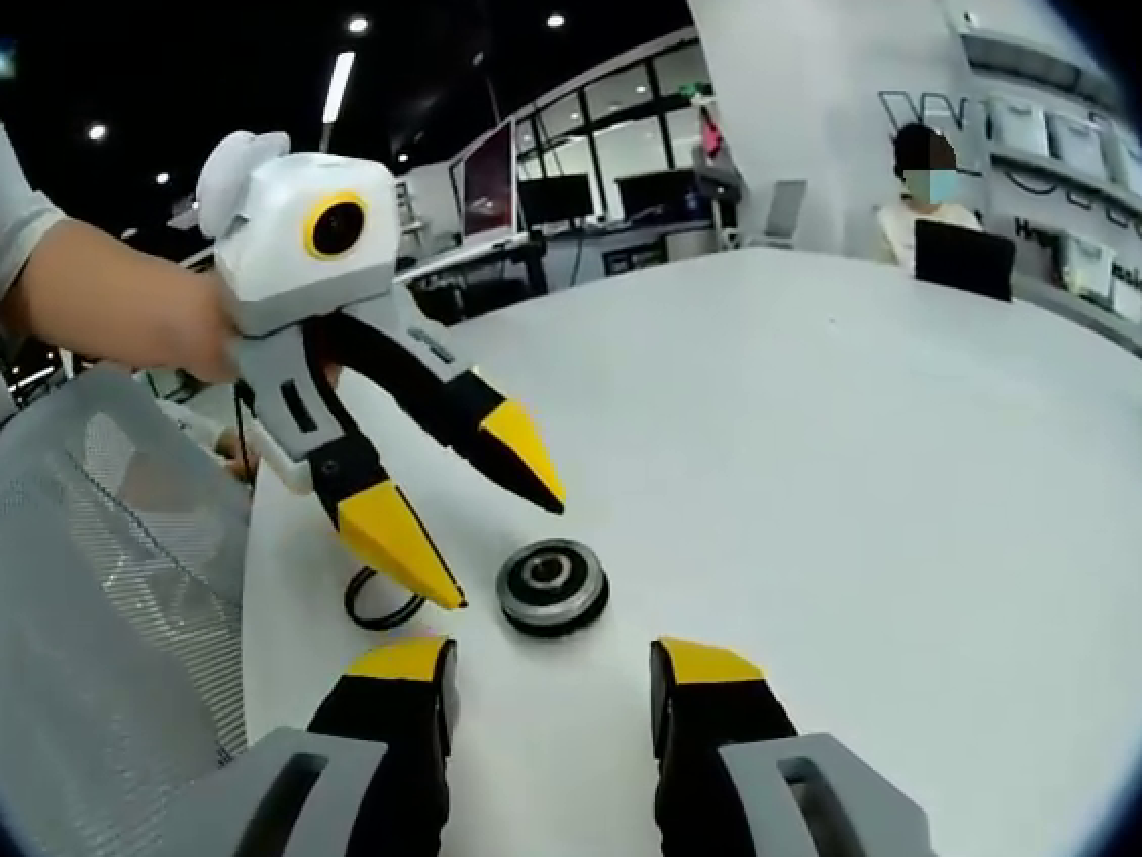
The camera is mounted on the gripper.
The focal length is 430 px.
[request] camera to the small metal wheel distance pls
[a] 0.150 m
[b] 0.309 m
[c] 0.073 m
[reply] [a] 0.150 m
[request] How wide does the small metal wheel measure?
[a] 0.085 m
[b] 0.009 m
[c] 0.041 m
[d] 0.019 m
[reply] [c] 0.041 m
